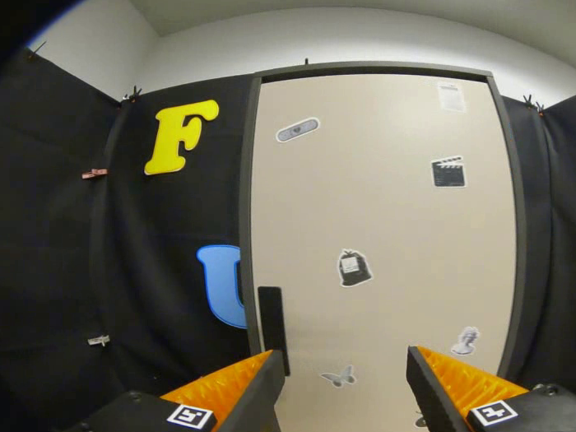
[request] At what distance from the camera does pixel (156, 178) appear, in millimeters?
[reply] ~898 millimeters
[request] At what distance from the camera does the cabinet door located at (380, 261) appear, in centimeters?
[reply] ~30.6 centimeters
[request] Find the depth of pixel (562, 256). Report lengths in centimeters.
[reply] ~61.2 centimeters
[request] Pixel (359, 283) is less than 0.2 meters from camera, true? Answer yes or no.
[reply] no
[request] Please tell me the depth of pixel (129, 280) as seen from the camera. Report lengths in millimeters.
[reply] ~828 millimeters
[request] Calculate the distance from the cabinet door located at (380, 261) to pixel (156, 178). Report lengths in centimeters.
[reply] ~86.8 centimeters
